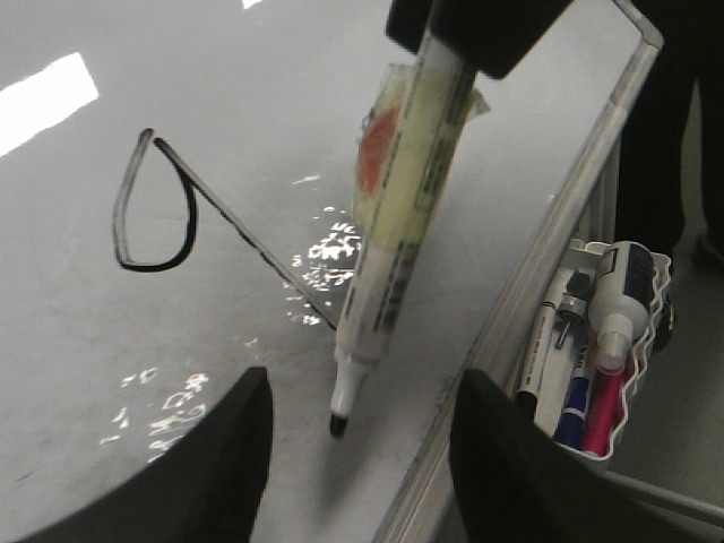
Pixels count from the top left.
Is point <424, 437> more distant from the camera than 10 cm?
Yep.

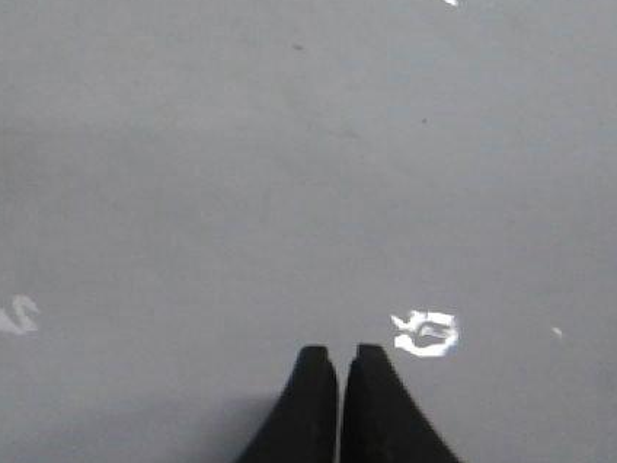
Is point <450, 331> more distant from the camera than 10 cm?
Yep.

